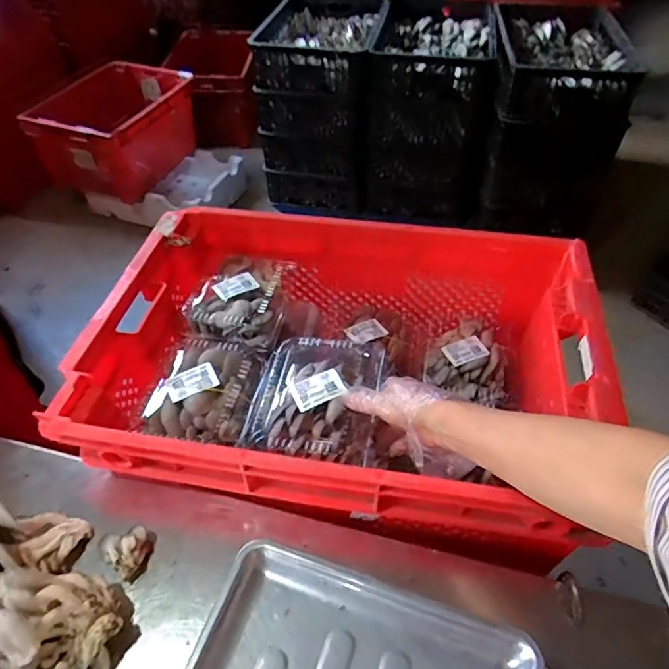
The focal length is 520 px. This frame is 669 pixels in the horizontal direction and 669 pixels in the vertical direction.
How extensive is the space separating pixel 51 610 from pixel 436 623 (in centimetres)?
32.2

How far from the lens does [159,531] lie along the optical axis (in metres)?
0.583

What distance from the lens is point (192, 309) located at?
2.424 feet

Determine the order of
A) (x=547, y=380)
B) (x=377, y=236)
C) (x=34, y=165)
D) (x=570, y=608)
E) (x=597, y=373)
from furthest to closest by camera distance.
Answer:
(x=34, y=165) → (x=377, y=236) → (x=547, y=380) → (x=597, y=373) → (x=570, y=608)

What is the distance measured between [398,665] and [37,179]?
270.4 centimetres

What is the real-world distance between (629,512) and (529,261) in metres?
0.451

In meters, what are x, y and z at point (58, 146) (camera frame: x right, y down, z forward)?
(-1.020, -0.694, 1.937)

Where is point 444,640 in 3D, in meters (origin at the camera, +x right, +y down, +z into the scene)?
(0.081, 0.227, 0.388)

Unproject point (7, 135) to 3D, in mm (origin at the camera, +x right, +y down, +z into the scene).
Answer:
(-1420, -865, 2278)

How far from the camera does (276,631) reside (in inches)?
15.83

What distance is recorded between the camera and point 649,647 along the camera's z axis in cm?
48.2

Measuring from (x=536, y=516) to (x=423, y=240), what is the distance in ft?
1.375

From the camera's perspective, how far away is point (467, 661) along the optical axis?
1.249 ft

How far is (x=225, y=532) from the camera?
0.568 m

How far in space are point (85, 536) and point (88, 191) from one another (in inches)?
75.69

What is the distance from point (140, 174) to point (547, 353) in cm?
182.6

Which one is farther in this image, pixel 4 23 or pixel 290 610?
pixel 4 23

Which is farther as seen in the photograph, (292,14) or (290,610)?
(292,14)

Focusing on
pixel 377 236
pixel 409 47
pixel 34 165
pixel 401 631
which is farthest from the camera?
pixel 34 165

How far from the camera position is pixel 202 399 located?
0.647 meters

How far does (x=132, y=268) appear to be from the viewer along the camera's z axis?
721 mm

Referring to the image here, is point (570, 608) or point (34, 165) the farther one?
point (34, 165)

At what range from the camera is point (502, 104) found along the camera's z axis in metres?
1.787
